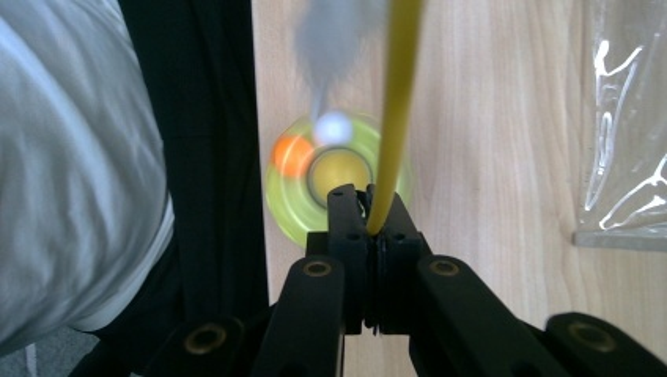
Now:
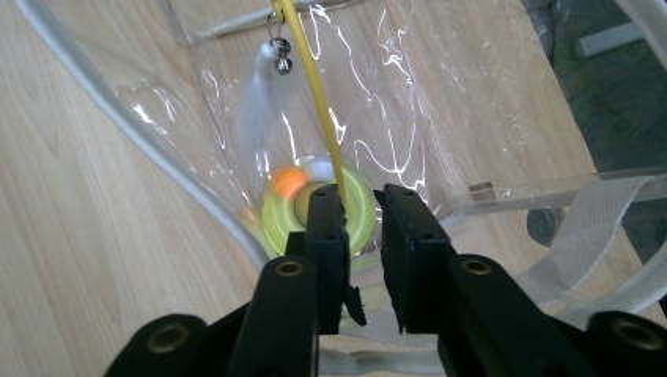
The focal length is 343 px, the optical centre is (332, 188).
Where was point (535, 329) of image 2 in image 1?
on the gripper
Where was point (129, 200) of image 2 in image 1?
[476, 81]
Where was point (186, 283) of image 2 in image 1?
[500, 188]
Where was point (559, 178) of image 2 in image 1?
out of view
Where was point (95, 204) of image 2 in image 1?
[443, 74]
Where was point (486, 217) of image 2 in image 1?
out of view
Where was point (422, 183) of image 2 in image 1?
out of view
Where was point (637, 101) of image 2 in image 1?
out of view
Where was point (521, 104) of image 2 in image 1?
out of view
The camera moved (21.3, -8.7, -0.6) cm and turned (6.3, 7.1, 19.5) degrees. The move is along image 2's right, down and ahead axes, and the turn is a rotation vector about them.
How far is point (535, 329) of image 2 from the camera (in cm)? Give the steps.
Match in image 1: it moves with the camera, so can't triangulate
Depth ≈ 5.6 cm
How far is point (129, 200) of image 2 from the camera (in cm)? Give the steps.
Match in image 1: (476, 81)
Lens distortion: small
Without the rotation = (476, 81) rotated by (-6.3, -7.1, -19.5) degrees = (391, 92)
Parallax in x = 391 - 129 = 262 px
Pixels from centre = 391 - 332 = 59 px
Depth = (focal length × move right - pixels from centre × move ahead) / parallax = (343 × 21.3 - 59 × (-0.6)) / 262 = (7305.9 - (-35.4)) / 262 = 7341.3 / 262 = 28.0 cm
